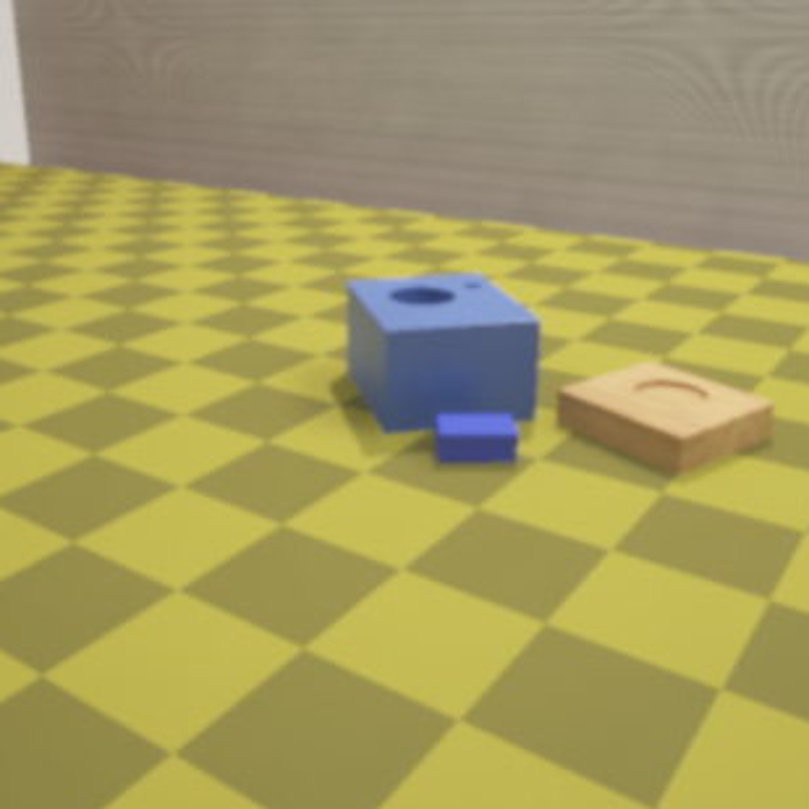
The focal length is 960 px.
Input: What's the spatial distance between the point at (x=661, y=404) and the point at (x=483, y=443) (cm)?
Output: 9
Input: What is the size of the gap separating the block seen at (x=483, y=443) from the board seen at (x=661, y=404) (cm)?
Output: 3
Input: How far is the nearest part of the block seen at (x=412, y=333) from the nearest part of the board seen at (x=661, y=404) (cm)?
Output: 1
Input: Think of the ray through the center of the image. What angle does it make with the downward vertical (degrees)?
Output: 68
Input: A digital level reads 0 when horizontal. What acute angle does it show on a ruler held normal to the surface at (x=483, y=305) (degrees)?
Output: 90
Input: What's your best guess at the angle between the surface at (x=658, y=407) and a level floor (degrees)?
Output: 5
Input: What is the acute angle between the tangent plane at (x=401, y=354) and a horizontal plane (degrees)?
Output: 90
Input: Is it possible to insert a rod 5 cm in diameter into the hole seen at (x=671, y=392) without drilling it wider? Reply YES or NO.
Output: NO
